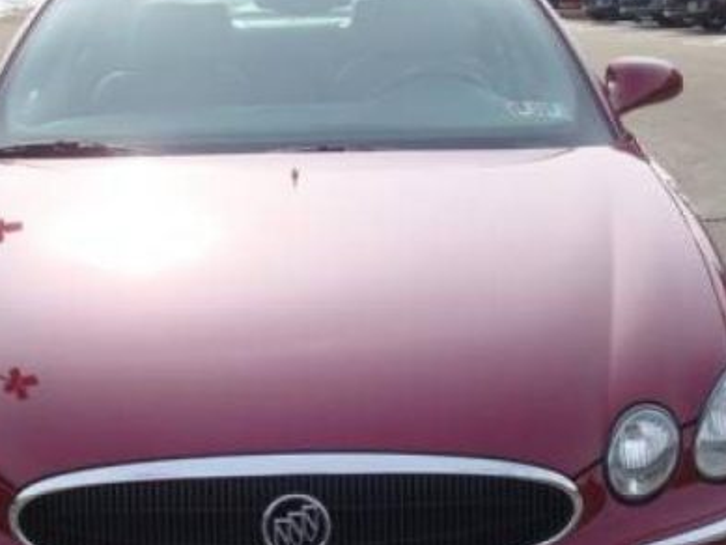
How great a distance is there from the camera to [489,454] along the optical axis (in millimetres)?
2909

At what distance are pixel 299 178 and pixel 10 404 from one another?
3.74 feet

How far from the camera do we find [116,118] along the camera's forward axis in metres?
4.43

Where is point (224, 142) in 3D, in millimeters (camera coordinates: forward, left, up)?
(4257, 345, 324)

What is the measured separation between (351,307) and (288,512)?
499 millimetres

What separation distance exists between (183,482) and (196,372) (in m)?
0.22

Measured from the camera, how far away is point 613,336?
315 cm

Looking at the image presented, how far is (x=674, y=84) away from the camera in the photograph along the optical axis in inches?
194

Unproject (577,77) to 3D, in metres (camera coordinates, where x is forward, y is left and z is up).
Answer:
(4.65, -0.58, 0.53)

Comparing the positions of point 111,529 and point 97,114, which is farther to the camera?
point 97,114

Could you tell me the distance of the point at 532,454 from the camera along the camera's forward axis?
115 inches

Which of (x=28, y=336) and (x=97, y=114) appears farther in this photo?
(x=97, y=114)

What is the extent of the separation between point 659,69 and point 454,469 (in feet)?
7.75

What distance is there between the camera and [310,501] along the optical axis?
9.38 ft

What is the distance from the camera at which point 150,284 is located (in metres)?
3.29

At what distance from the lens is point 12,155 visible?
422 cm

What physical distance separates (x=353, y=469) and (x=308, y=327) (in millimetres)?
363

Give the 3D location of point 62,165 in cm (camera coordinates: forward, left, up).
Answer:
(411, 73, 26)

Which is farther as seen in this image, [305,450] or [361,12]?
[361,12]

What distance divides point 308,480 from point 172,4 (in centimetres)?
233

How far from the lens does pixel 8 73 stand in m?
4.64
